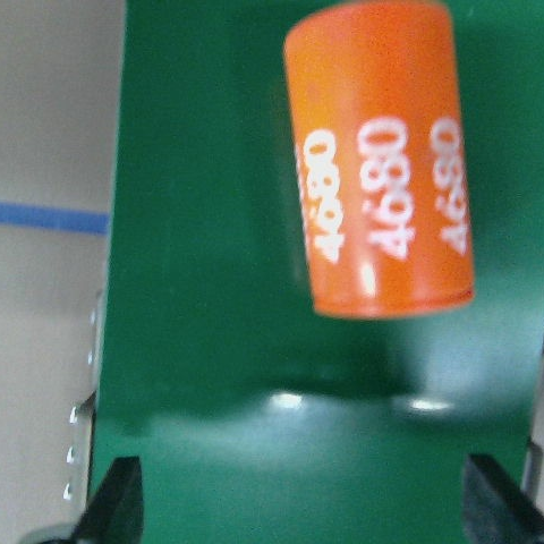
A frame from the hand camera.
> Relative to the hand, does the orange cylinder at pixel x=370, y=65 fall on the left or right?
Right.
